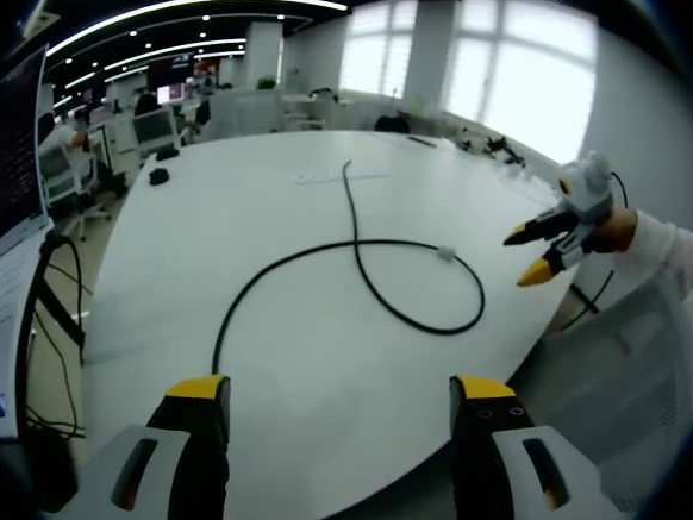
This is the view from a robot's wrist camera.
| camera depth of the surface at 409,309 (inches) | 12.8 |
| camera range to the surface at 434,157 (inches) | 40.3 |
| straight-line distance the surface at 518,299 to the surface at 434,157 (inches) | 33.4 |
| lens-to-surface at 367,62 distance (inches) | 118.3 |
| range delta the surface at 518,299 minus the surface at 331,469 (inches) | 8.0 |
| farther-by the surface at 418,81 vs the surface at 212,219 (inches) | 82.1 |
